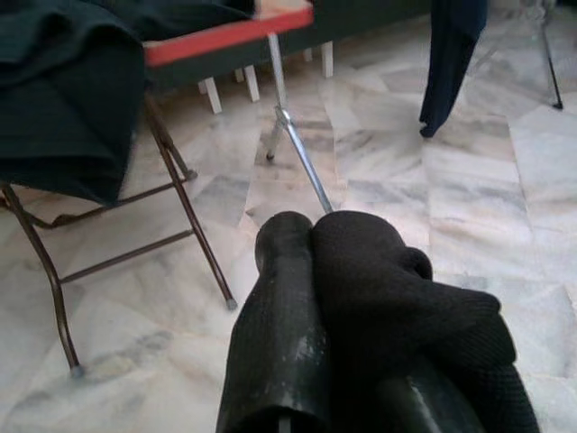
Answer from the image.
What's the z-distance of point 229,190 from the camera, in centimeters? 127.7 cm
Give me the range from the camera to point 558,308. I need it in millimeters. 843 mm
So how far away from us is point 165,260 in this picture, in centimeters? 108.8 cm
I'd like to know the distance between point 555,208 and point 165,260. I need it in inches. 45.0 in
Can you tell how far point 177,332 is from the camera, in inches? 36.1 in
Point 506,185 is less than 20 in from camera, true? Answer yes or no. no
